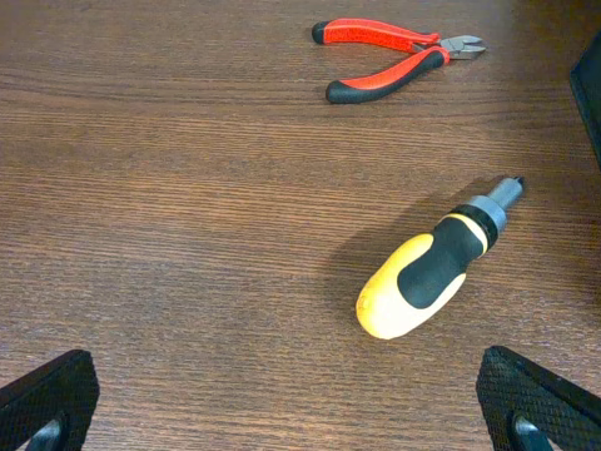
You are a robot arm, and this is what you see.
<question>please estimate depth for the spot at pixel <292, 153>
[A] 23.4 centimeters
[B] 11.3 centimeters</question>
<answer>[A] 23.4 centimeters</answer>
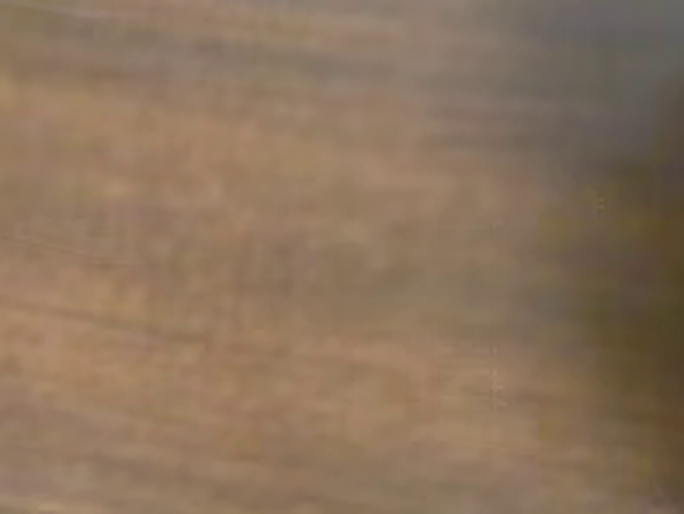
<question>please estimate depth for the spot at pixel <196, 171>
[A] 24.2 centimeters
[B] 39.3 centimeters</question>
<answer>[A] 24.2 centimeters</answer>
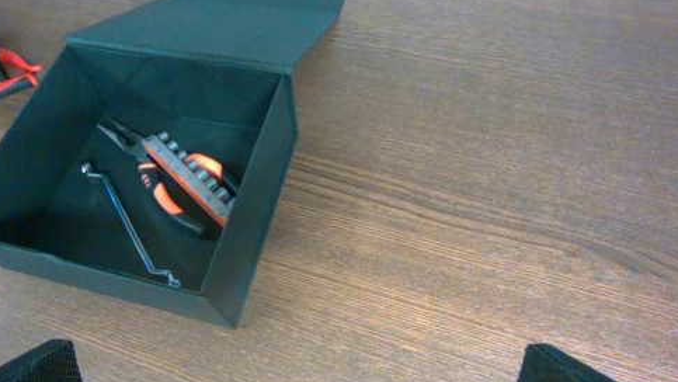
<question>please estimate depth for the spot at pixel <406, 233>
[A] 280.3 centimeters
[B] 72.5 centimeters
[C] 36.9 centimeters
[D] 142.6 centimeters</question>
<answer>[C] 36.9 centimeters</answer>
